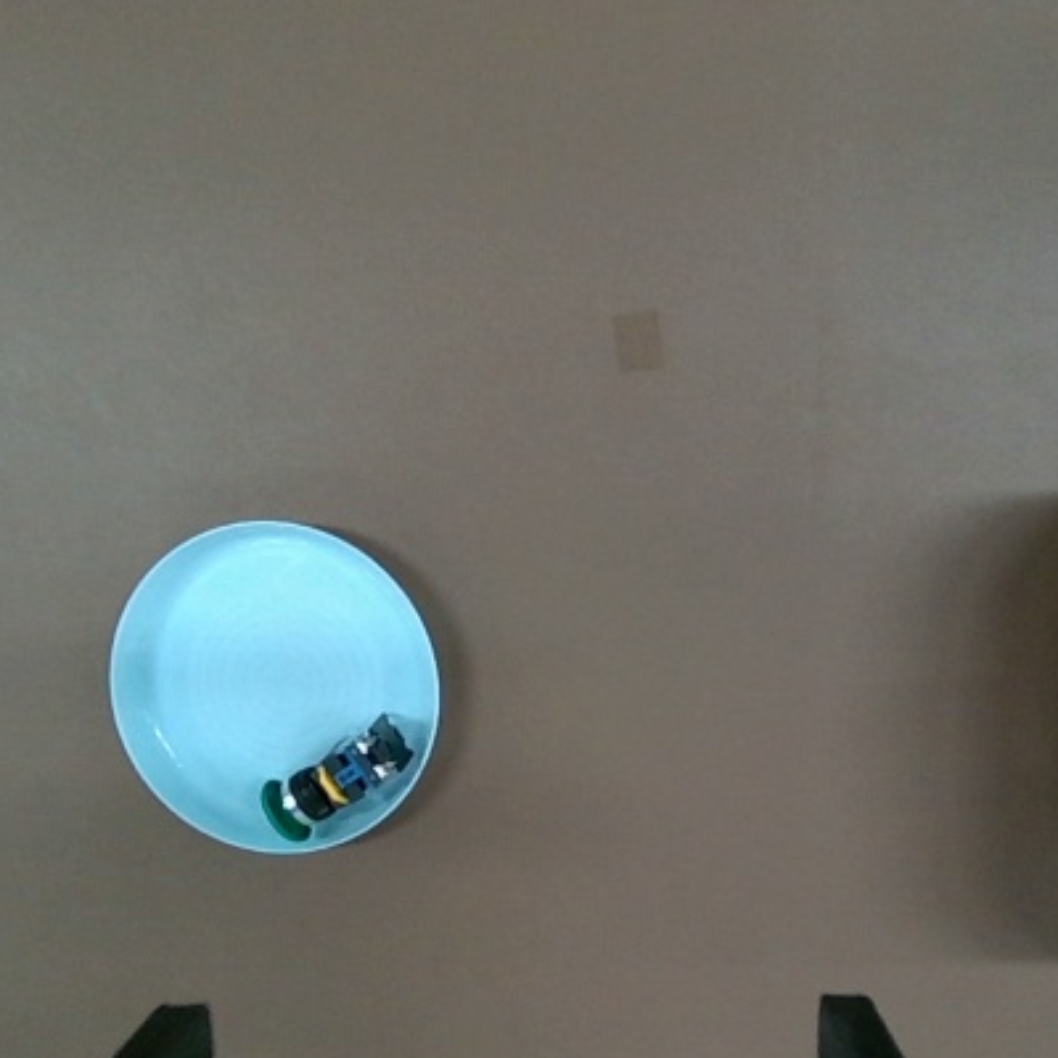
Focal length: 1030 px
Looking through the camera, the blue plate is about 56.8 cm away.
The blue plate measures 18.3 cm across.
